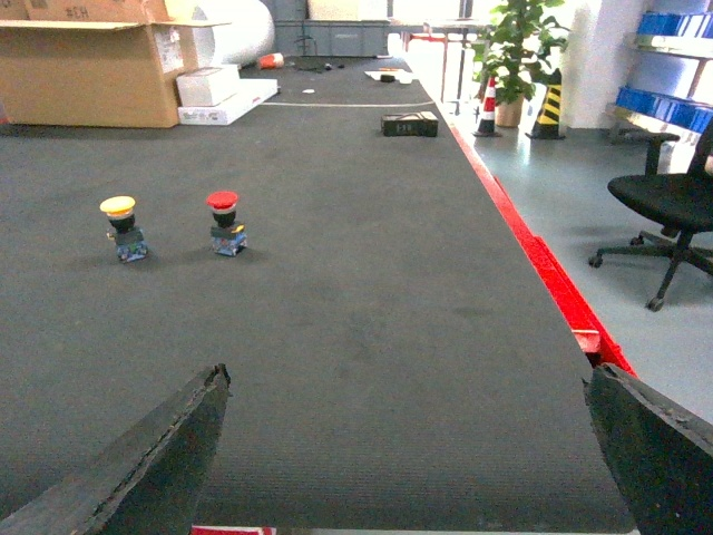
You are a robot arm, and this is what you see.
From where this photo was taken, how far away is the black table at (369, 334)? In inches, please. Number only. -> 18.1
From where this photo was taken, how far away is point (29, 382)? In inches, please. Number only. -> 15.7
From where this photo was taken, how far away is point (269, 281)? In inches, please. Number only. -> 21.5
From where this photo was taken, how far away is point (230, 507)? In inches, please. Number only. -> 13.1
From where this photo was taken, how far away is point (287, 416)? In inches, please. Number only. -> 14.6
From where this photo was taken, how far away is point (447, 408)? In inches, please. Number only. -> 14.9
